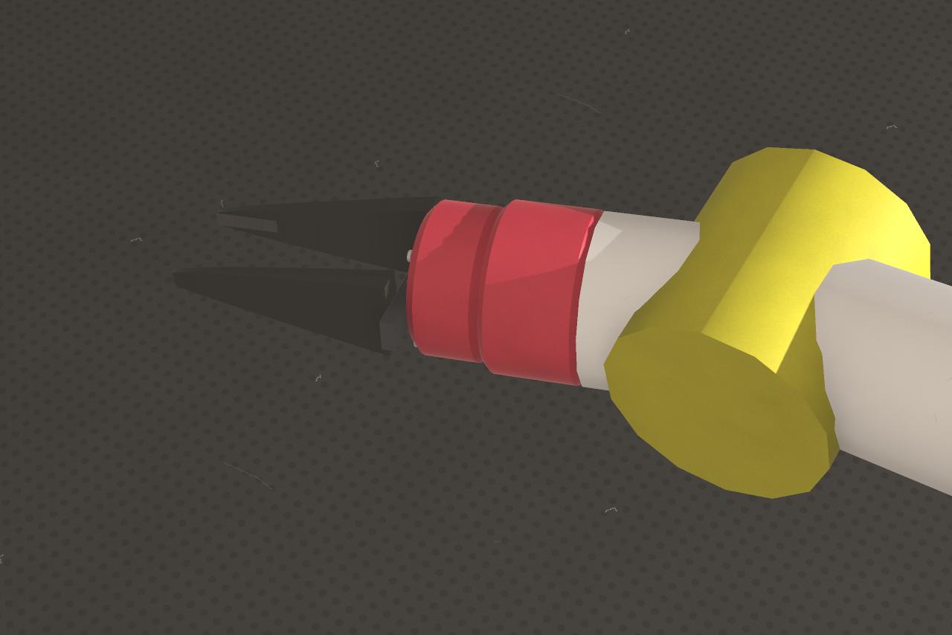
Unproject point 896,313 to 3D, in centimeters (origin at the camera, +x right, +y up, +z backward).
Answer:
(15.1, 0.1, -62.7)

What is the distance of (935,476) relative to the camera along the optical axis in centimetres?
62.1

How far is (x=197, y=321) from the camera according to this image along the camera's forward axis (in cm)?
104.3

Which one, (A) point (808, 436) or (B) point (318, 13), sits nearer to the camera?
(A) point (808, 436)

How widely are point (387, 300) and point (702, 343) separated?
0.440ft

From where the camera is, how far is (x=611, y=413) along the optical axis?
1.000 m

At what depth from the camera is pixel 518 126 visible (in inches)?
44.67

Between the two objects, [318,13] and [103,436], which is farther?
[318,13]

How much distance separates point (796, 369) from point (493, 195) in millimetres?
492

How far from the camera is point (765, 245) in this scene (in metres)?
0.654

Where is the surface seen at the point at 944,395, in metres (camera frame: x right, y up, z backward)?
(0.162, -0.027, -0.605)

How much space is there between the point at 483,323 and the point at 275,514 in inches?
12.48

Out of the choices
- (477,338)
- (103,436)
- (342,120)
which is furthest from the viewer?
(342,120)

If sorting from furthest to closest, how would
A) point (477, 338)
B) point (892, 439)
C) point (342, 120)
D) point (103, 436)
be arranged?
point (342, 120)
point (103, 436)
point (477, 338)
point (892, 439)

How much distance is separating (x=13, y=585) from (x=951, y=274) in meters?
0.576

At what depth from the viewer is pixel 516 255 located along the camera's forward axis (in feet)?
2.238

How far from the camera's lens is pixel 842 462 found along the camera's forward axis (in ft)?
3.212

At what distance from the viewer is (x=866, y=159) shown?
1114 mm

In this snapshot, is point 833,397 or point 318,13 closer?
point 833,397

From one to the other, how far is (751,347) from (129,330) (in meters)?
0.514

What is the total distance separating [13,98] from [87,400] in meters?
0.254

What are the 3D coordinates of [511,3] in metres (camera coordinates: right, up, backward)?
(0.024, 0.217, -1.203)

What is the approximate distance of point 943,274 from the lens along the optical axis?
1.058m
